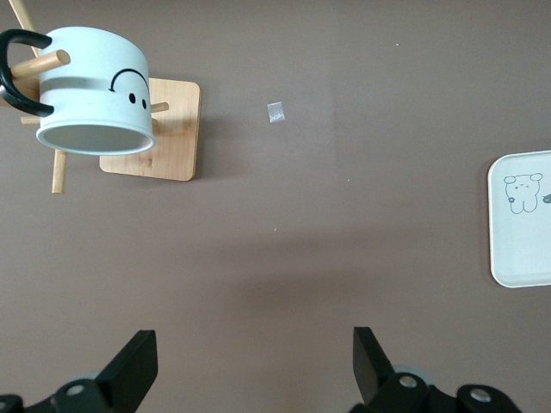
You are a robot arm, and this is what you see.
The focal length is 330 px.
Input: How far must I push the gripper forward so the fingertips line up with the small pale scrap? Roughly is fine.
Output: 40 cm
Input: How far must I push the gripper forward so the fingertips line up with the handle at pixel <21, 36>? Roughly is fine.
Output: 10 cm
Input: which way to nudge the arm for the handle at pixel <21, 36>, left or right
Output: left
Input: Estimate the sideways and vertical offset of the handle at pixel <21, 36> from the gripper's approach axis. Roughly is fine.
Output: 18 cm left; 19 cm up
